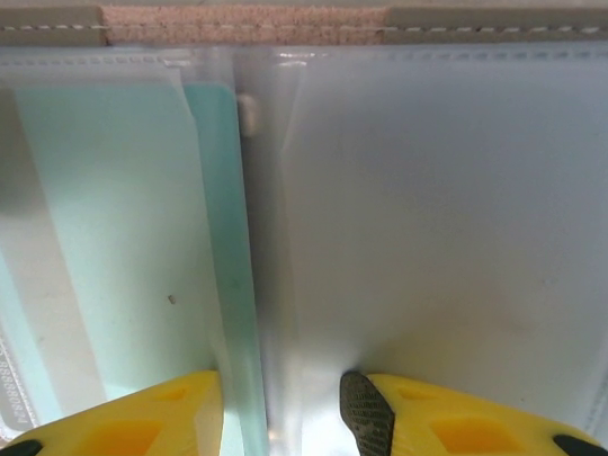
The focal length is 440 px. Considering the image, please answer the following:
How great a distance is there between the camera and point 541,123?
6.2 centimetres

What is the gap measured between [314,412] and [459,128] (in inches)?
2.46

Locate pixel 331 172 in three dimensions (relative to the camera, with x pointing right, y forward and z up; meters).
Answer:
(0.004, 0.068, 0.008)

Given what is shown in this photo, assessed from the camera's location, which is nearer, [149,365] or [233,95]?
[233,95]

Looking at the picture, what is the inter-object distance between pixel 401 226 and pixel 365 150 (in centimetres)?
1.4

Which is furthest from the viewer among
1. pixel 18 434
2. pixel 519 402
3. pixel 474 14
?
pixel 18 434

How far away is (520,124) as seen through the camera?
63 millimetres

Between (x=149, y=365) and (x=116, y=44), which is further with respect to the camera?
(x=149, y=365)

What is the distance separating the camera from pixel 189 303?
0.266ft

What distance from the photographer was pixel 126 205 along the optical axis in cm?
7.4

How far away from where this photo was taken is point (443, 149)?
0.065 metres

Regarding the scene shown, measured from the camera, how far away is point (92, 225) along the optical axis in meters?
0.077

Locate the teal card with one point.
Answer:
(100, 257)

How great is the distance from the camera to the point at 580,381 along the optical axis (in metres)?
0.081

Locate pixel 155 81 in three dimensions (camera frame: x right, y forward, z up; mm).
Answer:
(-22, 66, 22)

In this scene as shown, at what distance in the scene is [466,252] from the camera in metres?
0.071

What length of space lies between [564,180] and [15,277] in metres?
0.098

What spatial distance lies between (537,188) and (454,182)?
0.040 ft
